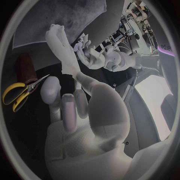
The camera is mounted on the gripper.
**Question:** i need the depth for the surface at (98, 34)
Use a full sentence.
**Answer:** The distance between the lens and the surface at (98, 34) is 364 mm.

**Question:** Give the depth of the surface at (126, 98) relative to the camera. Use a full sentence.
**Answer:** The surface at (126, 98) appears at a camera distance of 585 mm.

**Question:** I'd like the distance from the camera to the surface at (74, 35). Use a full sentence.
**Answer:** The range from the camera to the surface at (74, 35) is 219 mm.

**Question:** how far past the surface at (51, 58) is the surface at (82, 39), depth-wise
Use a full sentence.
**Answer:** Relative to the surface at (51, 58), the surface at (82, 39) is further back by 66 mm.

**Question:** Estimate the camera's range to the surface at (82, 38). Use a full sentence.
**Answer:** In camera coordinates, the surface at (82, 38) has a depth of 289 mm.

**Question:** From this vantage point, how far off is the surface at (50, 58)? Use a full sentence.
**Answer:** The camera is separated from the surface at (50, 58) by 227 mm.

